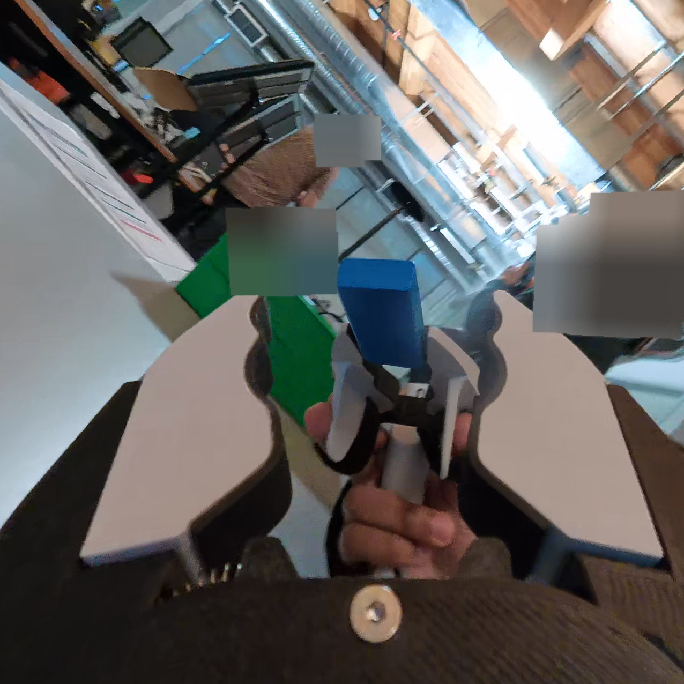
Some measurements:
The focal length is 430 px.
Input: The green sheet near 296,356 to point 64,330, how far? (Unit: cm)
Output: I get 27.6 centimeters.
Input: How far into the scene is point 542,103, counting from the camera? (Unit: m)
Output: About 2.395 meters.
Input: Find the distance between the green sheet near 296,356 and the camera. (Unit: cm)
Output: That's 51.1 centimeters.
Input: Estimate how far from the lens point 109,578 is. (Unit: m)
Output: It's 0.062 meters away.
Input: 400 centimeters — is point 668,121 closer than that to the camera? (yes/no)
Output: yes
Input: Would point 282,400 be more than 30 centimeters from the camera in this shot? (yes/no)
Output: yes
